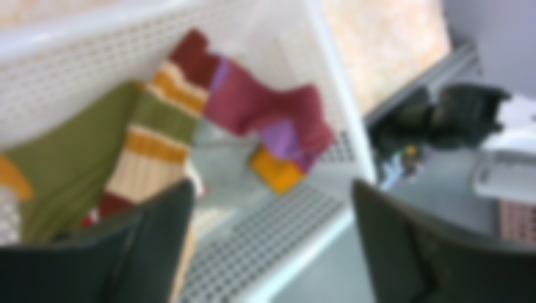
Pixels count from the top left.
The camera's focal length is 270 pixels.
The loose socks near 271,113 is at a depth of 32 cm.
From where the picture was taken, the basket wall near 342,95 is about 29 cm away.
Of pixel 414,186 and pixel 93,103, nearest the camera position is pixel 93,103.
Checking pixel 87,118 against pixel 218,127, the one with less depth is pixel 87,118.
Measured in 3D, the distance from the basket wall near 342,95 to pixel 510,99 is 24 cm.
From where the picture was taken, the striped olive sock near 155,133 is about 24 cm away.
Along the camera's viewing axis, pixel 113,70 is 24 cm out.
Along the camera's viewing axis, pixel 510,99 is 35 cm out.
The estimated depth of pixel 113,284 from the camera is 7 cm.
